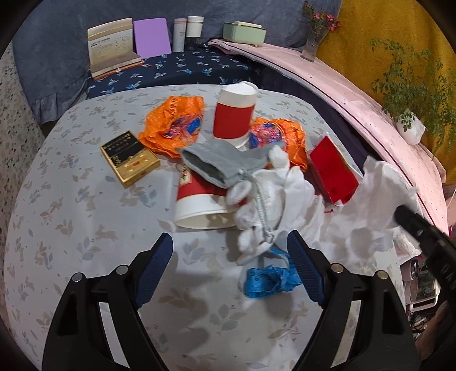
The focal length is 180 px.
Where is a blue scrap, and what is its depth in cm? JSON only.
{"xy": [271, 280], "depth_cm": 14.9}
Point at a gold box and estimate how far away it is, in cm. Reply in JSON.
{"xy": [129, 158], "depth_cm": 19.9}
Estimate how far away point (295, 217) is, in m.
0.17
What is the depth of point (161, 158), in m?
0.22
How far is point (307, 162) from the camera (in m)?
0.23
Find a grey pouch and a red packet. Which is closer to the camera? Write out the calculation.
Grey pouch: at (217, 163), depth ~ 13.1 cm
Red packet: at (333, 168), depth ~ 21.7 cm
Compare the depths: 13.1 < 21.7
Closer to the camera: grey pouch
